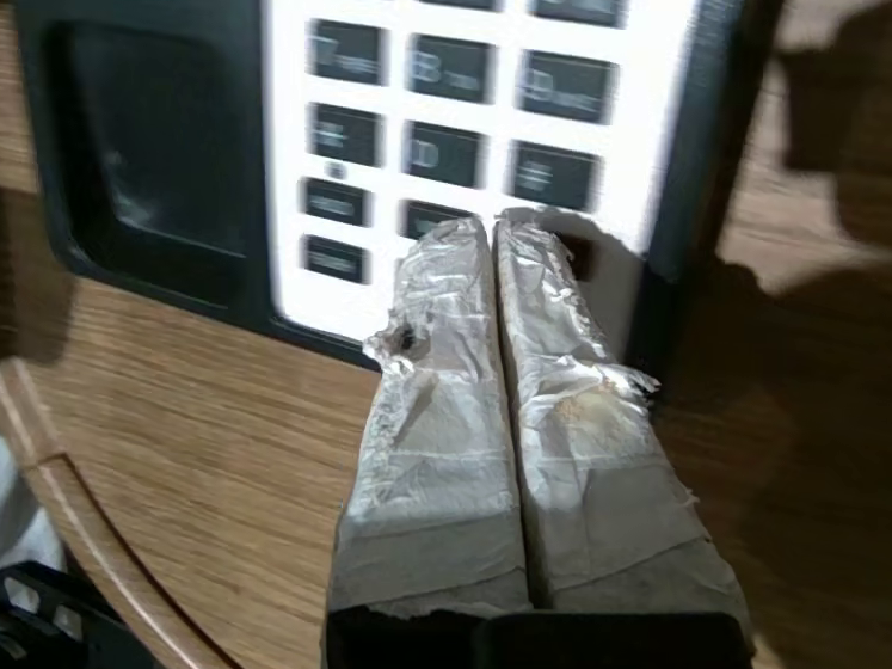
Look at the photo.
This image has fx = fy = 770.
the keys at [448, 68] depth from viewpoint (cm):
13.1
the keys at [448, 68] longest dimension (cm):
1.4
